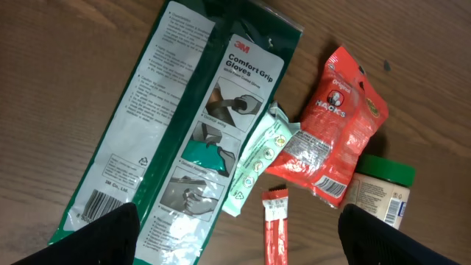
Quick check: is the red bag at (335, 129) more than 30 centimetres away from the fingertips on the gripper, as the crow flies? No
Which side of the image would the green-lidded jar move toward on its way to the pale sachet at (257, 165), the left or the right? left
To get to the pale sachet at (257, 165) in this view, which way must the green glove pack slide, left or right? right
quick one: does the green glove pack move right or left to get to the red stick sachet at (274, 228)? right
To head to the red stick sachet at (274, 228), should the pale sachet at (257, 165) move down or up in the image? down
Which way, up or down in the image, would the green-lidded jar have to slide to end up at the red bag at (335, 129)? up
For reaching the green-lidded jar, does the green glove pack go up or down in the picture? down
